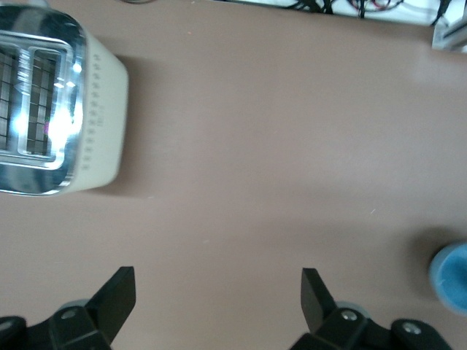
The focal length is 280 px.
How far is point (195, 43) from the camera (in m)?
0.54
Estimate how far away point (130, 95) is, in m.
0.54
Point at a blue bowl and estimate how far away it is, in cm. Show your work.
Location: (448, 266)
Opposite edges: (448, 246), (448, 308)
Size in the image = 308 − 246 = 62 px
Actual size ≈ 11.3 cm
Distance from the camera = focal length × actual size ÷ size in the image = 280 × 11.3 ÷ 62 = 51.0 cm
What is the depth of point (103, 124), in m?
0.44
